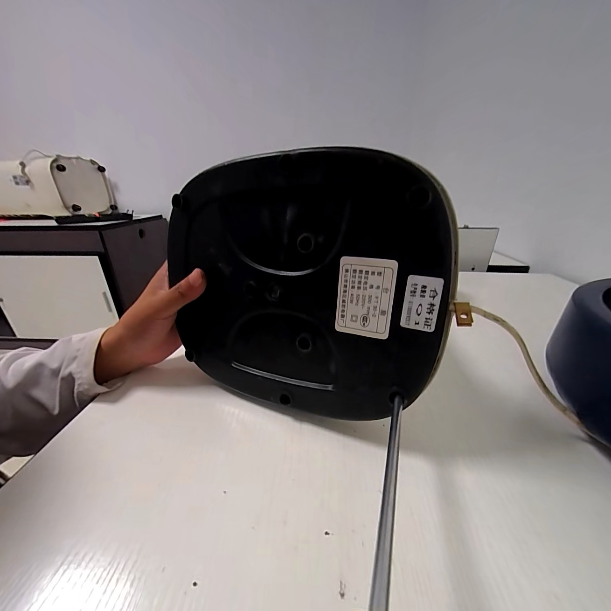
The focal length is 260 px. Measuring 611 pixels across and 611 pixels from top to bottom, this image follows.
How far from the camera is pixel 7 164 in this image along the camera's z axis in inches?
51.75

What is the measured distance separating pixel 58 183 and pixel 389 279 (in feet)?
6.09

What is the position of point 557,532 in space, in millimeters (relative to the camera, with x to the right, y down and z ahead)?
(139, 125, 145)

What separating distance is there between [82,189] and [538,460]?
2.00 meters

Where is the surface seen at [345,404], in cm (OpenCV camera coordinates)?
(2.9, 7.1, 18.8)

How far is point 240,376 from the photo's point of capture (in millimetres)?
222

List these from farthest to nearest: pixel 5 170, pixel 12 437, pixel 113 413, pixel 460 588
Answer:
pixel 5 170 > pixel 12 437 > pixel 113 413 > pixel 460 588

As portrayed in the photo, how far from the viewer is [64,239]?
1.26 m

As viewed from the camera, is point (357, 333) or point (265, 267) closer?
point (357, 333)

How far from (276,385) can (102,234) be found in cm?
146.5

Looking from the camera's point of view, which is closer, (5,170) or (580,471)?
(580,471)

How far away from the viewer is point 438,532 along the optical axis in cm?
14.4

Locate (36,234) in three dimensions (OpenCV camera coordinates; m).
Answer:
(-1.280, -0.336, 1.249)

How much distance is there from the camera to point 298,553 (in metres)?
0.14

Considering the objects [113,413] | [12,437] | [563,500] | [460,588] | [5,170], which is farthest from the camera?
[5,170]

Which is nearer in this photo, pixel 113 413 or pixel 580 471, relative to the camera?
pixel 580 471

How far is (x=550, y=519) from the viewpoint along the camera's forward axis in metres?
0.15

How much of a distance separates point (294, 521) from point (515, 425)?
19.2 centimetres

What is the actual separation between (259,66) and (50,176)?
1.68 metres

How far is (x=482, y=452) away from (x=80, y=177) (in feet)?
6.63

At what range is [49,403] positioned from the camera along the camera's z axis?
9.28 inches

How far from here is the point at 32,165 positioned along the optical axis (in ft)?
4.28

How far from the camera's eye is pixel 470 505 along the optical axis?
0.513 ft
